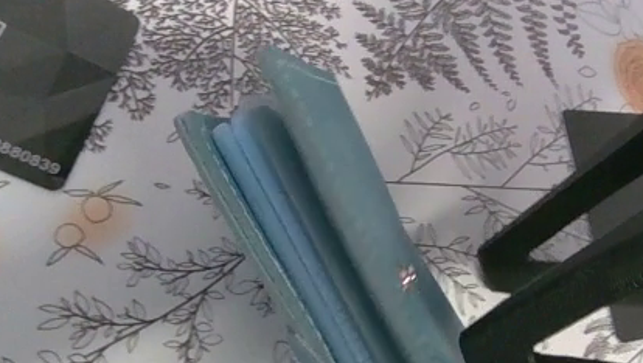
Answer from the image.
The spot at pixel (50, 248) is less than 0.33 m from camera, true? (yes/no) yes
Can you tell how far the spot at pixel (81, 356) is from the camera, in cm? 14.8 cm
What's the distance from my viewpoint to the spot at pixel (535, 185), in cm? 22.6 cm
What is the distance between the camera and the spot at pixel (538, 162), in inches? 9.1 in
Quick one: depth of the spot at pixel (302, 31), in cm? 20.4 cm
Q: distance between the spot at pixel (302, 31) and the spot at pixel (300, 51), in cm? 0.7 cm
